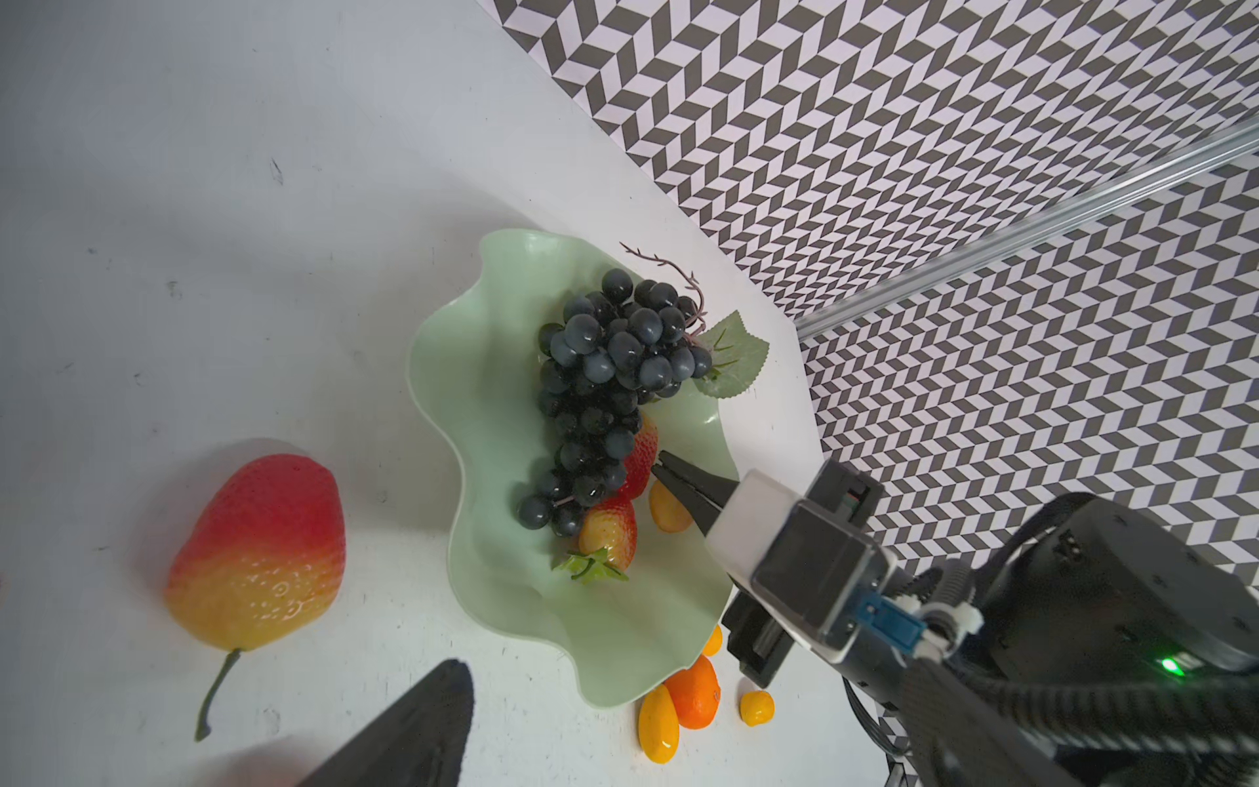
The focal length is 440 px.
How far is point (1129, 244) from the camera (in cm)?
61.7
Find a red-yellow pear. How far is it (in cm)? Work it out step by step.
Pixel: (256, 551)
Opposite edges: (188, 535), (291, 632)
Span in pixels = √((291 − 188)² + (632 − 535)²) = 141 px
True span ≈ 4.1 cm
Distance = focal length × true span / span in pixels = 440 × 4.1 / 141 = 12.8 cm
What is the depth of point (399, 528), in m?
0.186
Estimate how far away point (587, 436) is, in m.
0.248
